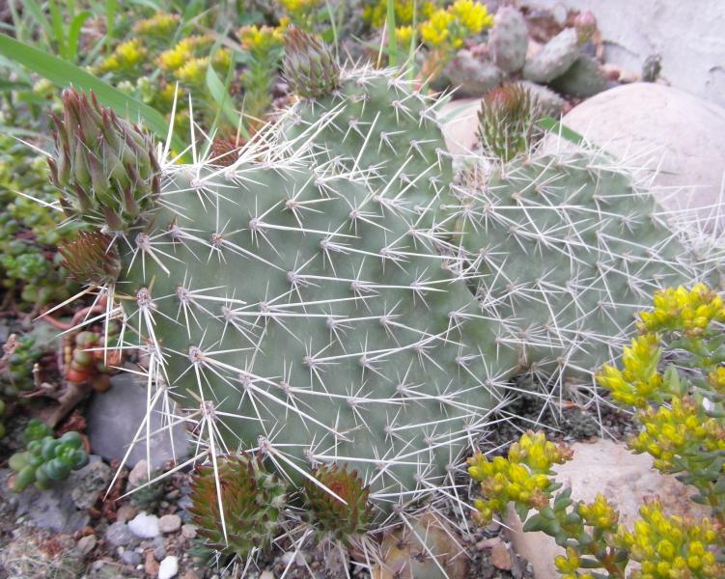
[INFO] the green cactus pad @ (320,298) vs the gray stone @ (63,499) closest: the green cactus pad
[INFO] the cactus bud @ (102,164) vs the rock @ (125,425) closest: the cactus bud
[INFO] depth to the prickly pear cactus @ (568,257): 0.312 m
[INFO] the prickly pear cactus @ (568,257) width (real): 0.065 m
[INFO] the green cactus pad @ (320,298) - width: 0.103 m
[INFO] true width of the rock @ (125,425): 0.027 m
